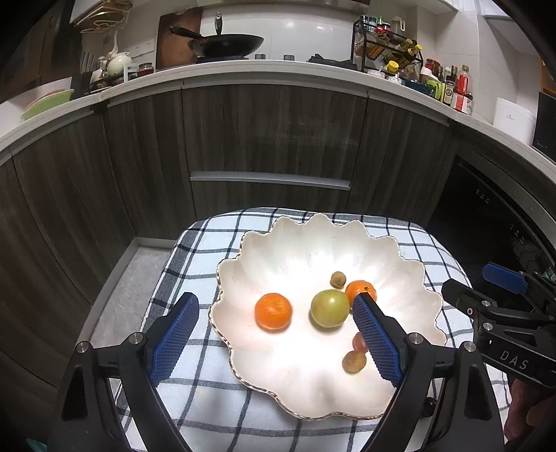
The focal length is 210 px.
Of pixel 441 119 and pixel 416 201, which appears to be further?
pixel 416 201

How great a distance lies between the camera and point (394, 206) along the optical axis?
29.76 inches

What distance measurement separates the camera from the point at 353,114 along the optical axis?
21.74 inches

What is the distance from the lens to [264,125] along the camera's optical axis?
599 millimetres

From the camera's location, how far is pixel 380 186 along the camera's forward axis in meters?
0.707

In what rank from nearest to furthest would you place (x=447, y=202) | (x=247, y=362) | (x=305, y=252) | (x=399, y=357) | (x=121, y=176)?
1. (x=399, y=357)
2. (x=247, y=362)
3. (x=305, y=252)
4. (x=447, y=202)
5. (x=121, y=176)

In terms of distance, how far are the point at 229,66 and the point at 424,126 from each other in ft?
2.174

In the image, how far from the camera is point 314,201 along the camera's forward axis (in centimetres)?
76.4

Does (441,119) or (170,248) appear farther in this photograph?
(170,248)

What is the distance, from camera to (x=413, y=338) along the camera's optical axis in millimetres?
67

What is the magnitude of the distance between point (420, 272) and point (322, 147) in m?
0.517

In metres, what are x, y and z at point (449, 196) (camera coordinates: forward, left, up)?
(0.601, -0.661, 0.153)

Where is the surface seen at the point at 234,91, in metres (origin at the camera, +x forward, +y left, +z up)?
(0.525, 0.122, 0.437)

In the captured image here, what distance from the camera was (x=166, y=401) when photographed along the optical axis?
15.7 centimetres

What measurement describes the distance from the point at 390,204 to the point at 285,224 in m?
0.634

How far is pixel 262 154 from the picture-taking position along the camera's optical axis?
26.12 inches

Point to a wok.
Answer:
(226,45)

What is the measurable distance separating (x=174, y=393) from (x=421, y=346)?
0.777 feet
